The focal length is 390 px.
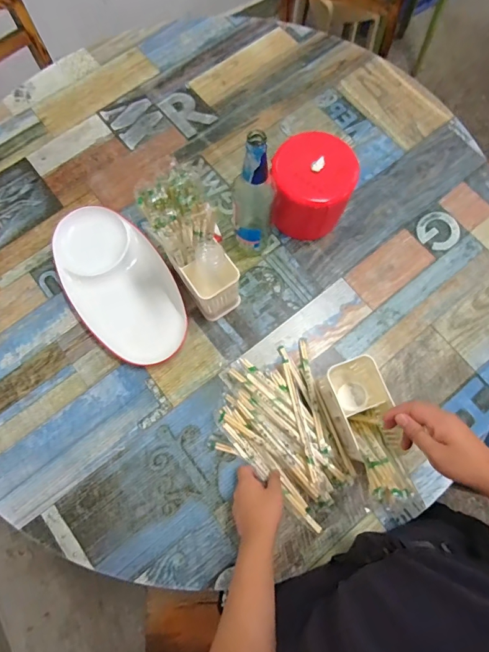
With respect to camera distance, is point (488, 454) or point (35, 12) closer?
point (488, 454)

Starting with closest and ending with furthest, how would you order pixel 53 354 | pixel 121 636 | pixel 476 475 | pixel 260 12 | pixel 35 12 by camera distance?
pixel 476 475 < pixel 53 354 < pixel 121 636 < pixel 35 12 < pixel 260 12

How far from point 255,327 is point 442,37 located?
1877 millimetres

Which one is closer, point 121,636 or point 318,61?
point 318,61

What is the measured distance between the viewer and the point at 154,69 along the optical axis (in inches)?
34.62

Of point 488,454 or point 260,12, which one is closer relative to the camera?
point 488,454

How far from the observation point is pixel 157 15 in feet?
5.334

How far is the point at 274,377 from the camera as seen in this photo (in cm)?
67.1

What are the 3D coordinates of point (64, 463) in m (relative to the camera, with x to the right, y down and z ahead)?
(-0.305, 0.234, 0.669)

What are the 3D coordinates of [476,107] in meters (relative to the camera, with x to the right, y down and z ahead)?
(0.986, -0.928, 1.675)

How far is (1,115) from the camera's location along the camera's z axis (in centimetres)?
84.6

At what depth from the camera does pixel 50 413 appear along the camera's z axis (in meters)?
0.687

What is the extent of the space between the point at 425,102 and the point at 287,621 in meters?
0.996

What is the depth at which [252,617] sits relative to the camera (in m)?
0.426

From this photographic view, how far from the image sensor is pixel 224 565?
0.624 m

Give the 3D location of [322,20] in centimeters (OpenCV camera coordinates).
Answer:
(28.8, -113.1, 145.7)

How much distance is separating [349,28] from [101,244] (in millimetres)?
1527

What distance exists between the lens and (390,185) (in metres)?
0.809

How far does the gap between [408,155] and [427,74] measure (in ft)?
4.305

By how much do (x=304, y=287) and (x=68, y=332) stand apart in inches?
17.66

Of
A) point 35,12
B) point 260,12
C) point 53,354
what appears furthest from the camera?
point 260,12

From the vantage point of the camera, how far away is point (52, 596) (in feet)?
4.240

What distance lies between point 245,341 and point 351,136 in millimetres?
502
